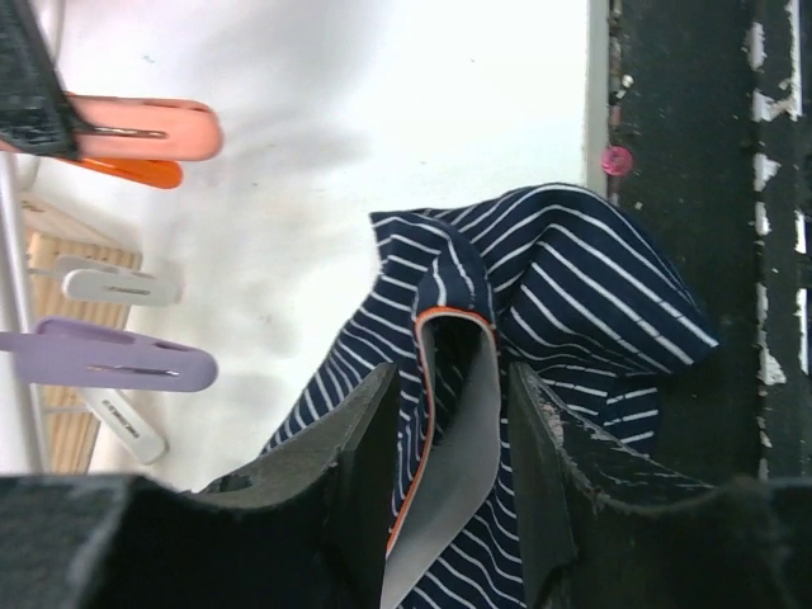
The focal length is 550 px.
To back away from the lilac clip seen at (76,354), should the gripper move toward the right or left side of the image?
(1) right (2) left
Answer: (1)
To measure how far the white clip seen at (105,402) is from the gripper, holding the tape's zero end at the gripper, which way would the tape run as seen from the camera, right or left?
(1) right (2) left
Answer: (2)
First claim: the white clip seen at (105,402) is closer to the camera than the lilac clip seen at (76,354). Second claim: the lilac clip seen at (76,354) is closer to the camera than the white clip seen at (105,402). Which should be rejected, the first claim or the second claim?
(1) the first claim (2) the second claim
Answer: (1)
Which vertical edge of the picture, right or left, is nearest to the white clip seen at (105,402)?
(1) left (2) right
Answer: (1)
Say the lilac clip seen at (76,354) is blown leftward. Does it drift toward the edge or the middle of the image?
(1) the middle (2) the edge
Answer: (2)
